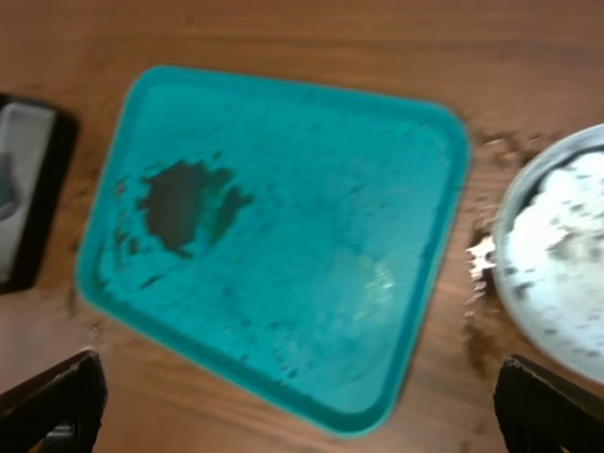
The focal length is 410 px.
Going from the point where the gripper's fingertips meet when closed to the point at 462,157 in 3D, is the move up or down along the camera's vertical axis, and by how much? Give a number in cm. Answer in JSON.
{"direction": "up", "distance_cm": 9.2}

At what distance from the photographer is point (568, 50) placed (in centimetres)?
33.1

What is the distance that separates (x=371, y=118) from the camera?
1.273ft

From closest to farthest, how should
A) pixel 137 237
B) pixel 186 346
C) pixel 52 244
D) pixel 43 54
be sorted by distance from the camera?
pixel 186 346
pixel 137 237
pixel 52 244
pixel 43 54

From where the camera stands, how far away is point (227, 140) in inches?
17.81

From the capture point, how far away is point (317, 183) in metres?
0.40

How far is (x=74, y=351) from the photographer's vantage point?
1.696ft

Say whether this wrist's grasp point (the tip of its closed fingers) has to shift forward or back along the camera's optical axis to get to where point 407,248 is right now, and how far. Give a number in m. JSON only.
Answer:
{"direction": "forward", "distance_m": 0.266}

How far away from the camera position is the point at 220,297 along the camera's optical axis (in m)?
0.43

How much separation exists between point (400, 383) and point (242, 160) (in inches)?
10.64

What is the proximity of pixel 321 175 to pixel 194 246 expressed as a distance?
0.17 m

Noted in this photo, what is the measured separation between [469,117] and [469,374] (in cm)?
21.7

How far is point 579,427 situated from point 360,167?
0.33 meters

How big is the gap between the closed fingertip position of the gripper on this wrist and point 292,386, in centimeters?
31.7

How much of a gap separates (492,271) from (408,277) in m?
0.07

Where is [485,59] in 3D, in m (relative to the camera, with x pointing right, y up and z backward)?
(0.160, 0.146, -0.356)

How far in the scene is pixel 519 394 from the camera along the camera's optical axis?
0.09 metres

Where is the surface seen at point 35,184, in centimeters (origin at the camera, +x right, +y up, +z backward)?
(-34.7, 5.5, -52.5)

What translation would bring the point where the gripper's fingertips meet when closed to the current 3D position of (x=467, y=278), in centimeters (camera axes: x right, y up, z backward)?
(13.9, -0.9, -24.6)

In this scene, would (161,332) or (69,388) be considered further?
(161,332)

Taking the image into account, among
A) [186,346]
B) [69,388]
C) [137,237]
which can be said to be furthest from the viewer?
[137,237]

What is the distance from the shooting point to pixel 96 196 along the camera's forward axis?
1.678 ft

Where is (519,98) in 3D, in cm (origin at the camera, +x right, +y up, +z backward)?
(18.2, 10.7, -34.1)

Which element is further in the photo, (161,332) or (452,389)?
(161,332)

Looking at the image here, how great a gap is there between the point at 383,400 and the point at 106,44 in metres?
0.57

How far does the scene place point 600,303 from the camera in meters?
0.29

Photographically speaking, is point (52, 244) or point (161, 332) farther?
point (52, 244)
